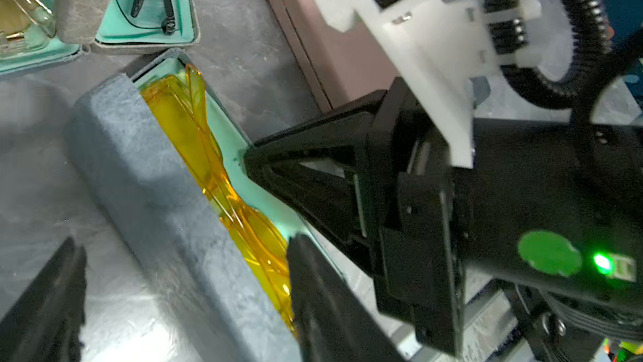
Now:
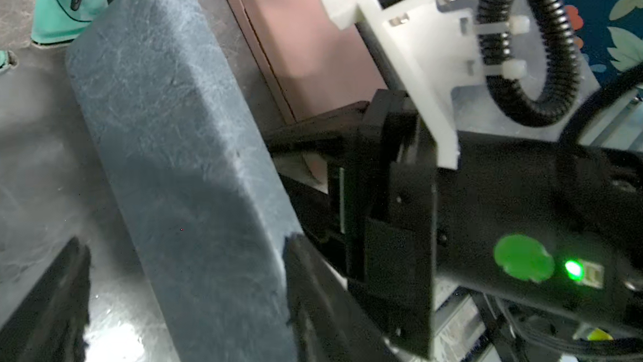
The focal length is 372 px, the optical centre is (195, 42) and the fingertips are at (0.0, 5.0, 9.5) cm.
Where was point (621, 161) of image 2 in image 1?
out of view
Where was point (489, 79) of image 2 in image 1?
[504, 68]
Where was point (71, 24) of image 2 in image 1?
[130, 29]
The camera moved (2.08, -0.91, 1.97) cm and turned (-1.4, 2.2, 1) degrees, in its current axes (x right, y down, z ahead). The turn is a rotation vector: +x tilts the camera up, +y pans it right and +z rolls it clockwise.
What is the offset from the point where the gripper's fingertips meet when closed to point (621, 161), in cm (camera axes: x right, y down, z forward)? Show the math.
Match in image 1: out of view, so can't triangulate
Depth by eye ≈ 12.1 cm
Right of the camera ≈ 13.9 cm
Down from the camera ≈ 3.6 cm
From the fingertips = (right, down, depth) - fingertips = (13.9, 3.6, 12.1) - (0.0, 5.0, 9.5) = (13.9, -1.4, 2.6) cm
Between the fingers? no
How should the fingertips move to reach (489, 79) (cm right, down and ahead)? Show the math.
Match in image 1: (504, 68)
Lens distortion: small
With the camera's turn undone = (504, 68) rotated by (1.4, -2.2, -1) degrees = (481, 53)
Shift in y = 53 - 79 = -26 px
Pixels from centre = 53 - 42 = 11 px
Depth = (focal length · move down - pixels from centre · move ahead) / shift = (372 · (-0.91) - 11 · 1.97) / (-26) = (-338.52 - 21.67) / (-26) = -360.19 / (-26) = 13.9 cm
Right of the camera = (x - centre x) · depth / focal length = (489 - 195) · 13.9 / 372 = 11.0 cm
Down from the camera = (y - centre y) · depth / focal length = (79 - 42) · 13.9 / 372 = 1.4 cm
From the fingertips = (right, down, depth) - fingertips = (11.0, 1.4, 13.9) - (0.0, 5.0, 9.5) = (11.0, -3.6, 4.4) cm
Between the fingers? no
